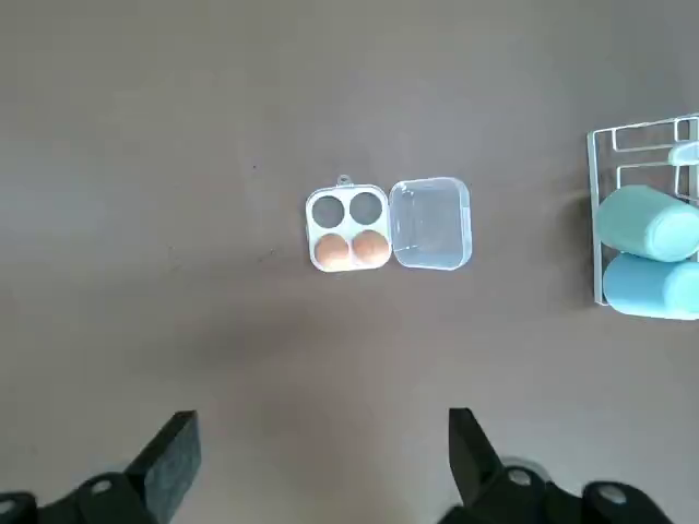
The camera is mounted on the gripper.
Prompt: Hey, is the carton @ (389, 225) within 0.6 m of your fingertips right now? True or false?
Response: true

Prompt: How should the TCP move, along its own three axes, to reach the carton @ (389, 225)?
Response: right 0.055 m / up 0.059 m / forward 0.378 m

